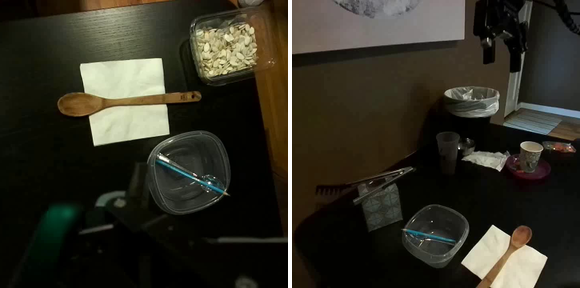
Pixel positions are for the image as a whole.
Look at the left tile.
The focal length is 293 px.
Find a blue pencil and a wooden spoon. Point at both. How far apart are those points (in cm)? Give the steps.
Blue pencil: pixel (188, 175), depth ≈ 62.9 cm
Wooden spoon: pixel (137, 100), depth ≈ 61.7 cm
Offset across the image ≈ 19.2 cm
Depth offset = 62.9 - 61.7 = 1.2 cm
Distance = √(offset across the image² + depth offset²) = √(19.2² + 1.2²) = 19.2 cm
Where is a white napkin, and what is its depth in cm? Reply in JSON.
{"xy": [131, 126], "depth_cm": 61.8}
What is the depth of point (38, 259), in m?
0.09
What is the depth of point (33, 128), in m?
0.56
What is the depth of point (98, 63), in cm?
59.1
